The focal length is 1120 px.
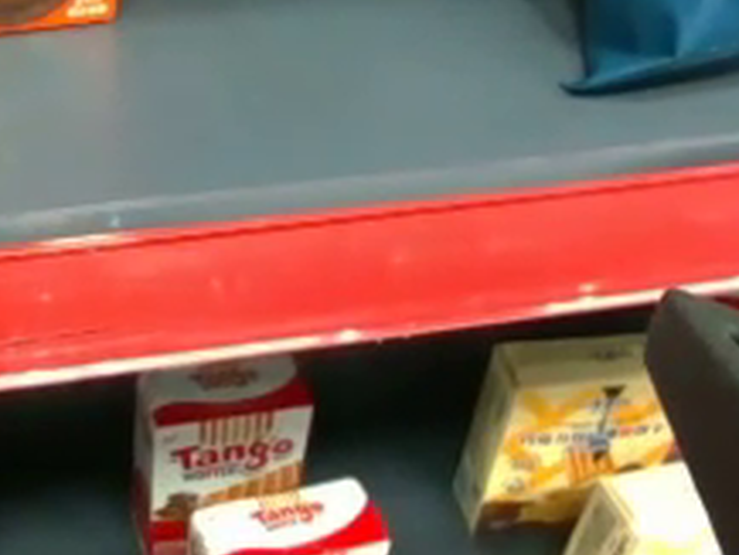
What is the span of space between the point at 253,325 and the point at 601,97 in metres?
0.14

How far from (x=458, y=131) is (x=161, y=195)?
10.0cm

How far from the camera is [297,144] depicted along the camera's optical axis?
349 millimetres

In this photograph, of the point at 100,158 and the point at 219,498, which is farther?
the point at 219,498

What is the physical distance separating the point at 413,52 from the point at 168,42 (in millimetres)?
86

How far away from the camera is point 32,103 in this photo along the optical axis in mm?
353

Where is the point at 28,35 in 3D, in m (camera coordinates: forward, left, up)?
(0.388, 0.121, 0.086)

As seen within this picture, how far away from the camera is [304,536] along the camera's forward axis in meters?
0.58

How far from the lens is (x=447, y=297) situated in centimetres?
35.1

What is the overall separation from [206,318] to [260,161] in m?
0.05

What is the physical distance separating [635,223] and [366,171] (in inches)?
3.49

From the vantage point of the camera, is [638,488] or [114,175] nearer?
[114,175]

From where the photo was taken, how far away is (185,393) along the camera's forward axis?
2.052 feet

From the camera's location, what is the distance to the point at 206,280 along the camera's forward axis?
320 mm

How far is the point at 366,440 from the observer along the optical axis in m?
0.80

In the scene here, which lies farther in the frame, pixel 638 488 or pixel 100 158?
pixel 638 488

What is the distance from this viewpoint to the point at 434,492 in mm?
780

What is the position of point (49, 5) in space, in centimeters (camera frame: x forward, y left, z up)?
(38.5, 11.2, 9.6)

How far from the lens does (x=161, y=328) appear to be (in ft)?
1.04

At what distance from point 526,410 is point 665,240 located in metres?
0.33

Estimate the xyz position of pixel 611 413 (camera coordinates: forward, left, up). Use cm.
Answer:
(71.8, -14.3, -8.4)
